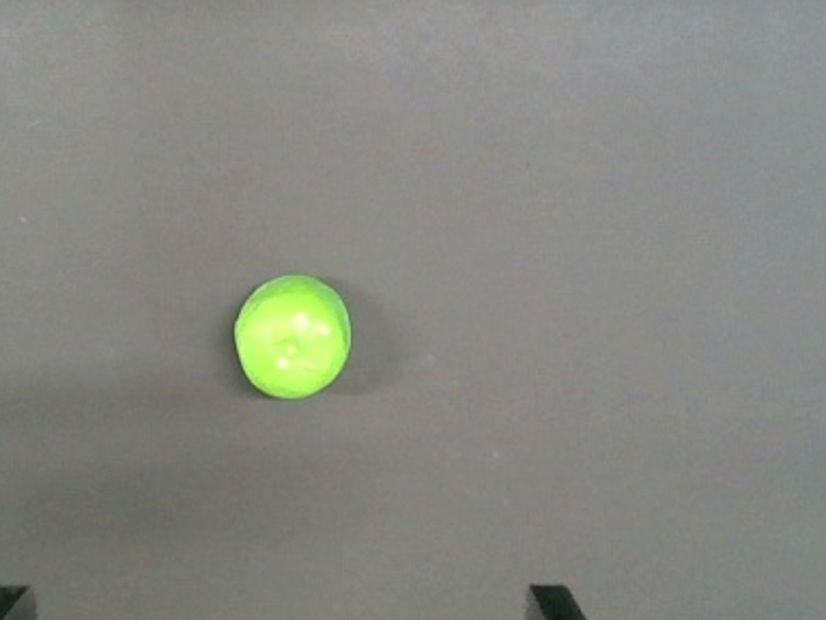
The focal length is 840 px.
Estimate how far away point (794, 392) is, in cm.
58.9
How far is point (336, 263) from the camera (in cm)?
56.8
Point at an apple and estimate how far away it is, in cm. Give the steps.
Pixel: (293, 339)
Edges: (292, 276), (292, 399)
Apparent span = 399 - 276 = 123 px
True span ~ 7.8 cm
Depth = focal length * true span / apparent span = 840 * 7.8 / 123 = 53.3 cm
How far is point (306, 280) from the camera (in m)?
0.545
